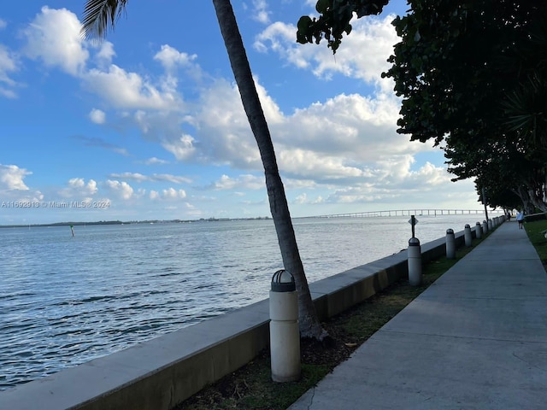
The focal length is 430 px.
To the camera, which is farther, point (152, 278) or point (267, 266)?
point (267, 266)

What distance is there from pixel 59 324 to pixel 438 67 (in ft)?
35.9

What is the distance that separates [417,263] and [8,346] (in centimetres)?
918

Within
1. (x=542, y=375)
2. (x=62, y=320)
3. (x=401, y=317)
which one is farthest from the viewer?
(x=62, y=320)

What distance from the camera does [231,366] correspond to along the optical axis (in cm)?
446

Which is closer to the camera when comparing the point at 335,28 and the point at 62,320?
the point at 335,28

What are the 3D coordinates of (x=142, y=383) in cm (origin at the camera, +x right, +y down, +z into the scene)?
(-104, 141, 339)

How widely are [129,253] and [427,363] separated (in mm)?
36000

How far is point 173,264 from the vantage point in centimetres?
2547

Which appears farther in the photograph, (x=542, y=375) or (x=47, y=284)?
(x=47, y=284)

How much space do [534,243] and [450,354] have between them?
59.4 ft

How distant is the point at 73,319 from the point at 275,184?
886 cm

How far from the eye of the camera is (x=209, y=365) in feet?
13.6

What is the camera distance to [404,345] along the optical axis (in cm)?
530

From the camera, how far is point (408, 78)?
34.4 feet

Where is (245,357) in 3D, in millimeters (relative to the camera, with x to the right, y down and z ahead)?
(-308, 1690, 4727)

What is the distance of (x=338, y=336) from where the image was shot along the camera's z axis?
574 cm

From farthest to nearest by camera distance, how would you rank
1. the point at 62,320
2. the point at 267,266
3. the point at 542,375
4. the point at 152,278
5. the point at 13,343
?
the point at 267,266 → the point at 152,278 → the point at 62,320 → the point at 13,343 → the point at 542,375

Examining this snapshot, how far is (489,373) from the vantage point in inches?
169

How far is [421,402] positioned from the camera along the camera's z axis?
3.71 meters

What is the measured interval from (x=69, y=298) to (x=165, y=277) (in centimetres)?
489

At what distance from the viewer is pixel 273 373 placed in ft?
14.1

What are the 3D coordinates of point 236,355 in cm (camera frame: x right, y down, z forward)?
(-40, 161, 456)
